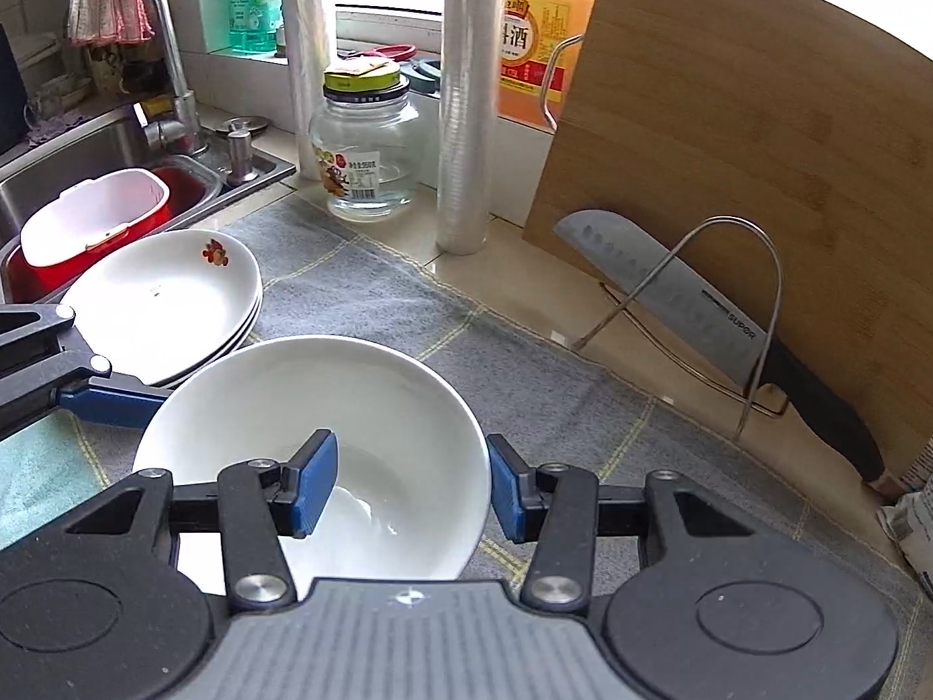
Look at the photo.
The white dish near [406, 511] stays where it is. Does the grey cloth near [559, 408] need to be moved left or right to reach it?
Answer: left
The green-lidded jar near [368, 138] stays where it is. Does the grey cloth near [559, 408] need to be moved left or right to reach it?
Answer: left
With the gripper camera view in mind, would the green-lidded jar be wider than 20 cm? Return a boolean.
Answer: false
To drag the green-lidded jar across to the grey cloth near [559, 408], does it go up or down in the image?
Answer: down
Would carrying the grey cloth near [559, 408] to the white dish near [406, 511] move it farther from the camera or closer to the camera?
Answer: closer
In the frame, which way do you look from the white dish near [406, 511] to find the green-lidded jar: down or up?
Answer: up
